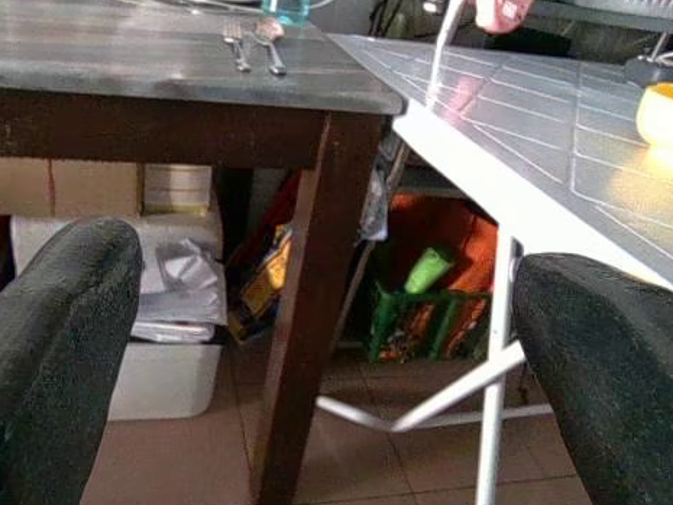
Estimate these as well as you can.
depth of the point at <430, 281>
[millimetres] No need to be exact. Answer: around 1152 mm
When you look at this photo, can you tell me which of the two, the point at <58, 433> or the point at <314, 130>, is positioned farther away from the camera that took it? Answer: the point at <314, 130>
Estimate the distance between the camera and the point at <191, 358>. [millimetres] No need to be exact. Answer: around 997 mm
Along the viewing direction, how far away is the point at <401, 336> in millimetres? No need to be exact. Answer: around 1252 mm
Tell me the distance from the viewpoint to the point at <207, 106>. [millimetres] No need to be exact. Answer: around 547 mm
